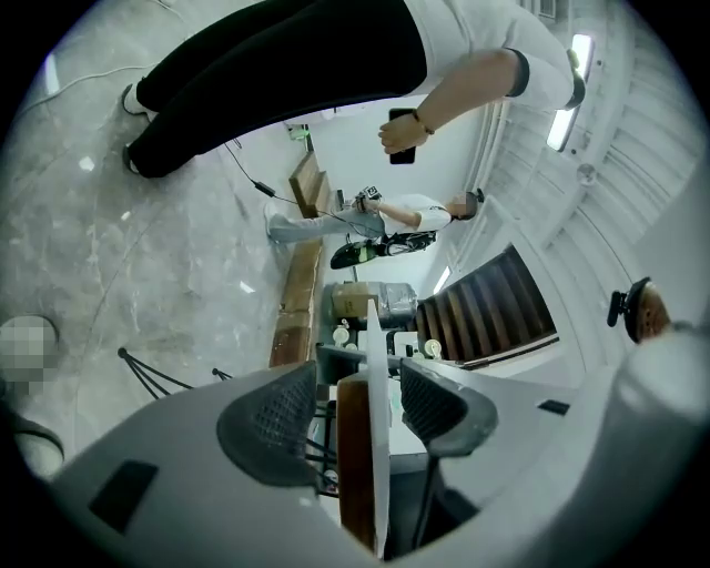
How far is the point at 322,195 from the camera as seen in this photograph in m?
1.94

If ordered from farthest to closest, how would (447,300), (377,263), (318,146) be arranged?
1. (377,263)
2. (447,300)
3. (318,146)

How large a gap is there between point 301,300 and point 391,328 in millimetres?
1501

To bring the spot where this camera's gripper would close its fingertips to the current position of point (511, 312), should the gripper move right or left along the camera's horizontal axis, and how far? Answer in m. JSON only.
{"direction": "right", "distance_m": 2.007}

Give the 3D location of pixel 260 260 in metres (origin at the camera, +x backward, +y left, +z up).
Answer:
(-1.060, 0.675, 0.160)

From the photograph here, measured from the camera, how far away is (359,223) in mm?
1050

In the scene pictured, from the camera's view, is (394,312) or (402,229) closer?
(402,229)

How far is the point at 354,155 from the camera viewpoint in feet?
6.66

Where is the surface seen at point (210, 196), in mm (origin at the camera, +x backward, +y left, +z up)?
(-627, 743, 436)

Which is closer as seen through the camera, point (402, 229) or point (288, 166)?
point (402, 229)

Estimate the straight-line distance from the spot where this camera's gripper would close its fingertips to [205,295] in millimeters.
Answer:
884

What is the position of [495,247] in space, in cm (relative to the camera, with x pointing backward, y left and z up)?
(-207.4, -206.5, 53.1)

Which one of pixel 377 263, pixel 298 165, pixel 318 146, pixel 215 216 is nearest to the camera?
pixel 215 216

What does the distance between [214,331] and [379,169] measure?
2686mm

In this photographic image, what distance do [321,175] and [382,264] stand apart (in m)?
2.53

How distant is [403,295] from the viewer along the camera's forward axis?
2302 mm

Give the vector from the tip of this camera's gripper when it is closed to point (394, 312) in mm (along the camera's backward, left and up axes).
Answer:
(-2121, -492, -343)

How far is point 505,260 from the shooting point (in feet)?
6.23

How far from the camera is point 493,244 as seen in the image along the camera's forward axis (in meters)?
2.11

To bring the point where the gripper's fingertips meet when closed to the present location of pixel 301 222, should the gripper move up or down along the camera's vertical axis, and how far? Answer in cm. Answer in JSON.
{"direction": "up", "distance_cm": 47.6}

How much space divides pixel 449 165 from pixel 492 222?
108.6cm

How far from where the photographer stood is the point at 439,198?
8.488 feet

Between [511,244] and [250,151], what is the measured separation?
294.1 cm

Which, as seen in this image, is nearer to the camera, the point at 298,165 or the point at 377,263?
the point at 298,165

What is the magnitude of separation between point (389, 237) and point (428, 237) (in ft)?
0.93

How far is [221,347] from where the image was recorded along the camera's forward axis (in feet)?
2.22

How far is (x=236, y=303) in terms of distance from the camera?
825mm
